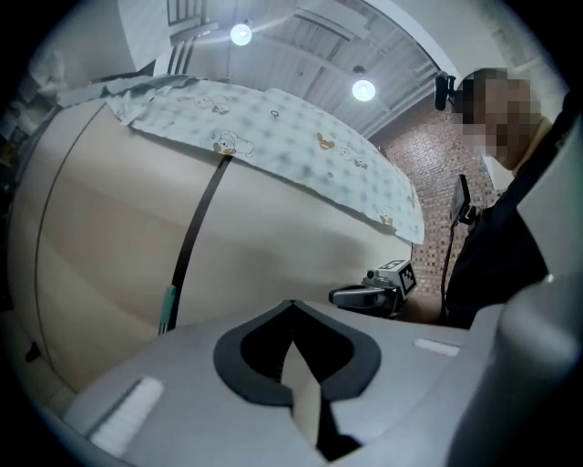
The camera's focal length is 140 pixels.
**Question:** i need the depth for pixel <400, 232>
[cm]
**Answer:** I'd say 49.9 cm.

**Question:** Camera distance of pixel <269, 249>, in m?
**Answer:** Pixel <269, 249> sits about 0.351 m away.

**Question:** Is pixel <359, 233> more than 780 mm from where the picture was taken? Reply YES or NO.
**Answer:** NO

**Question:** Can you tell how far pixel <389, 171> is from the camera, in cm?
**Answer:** Its depth is about 56.2 cm.

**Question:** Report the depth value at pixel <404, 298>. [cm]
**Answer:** Estimated at 21.1 cm.

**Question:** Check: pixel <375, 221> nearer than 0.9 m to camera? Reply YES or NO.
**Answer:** YES

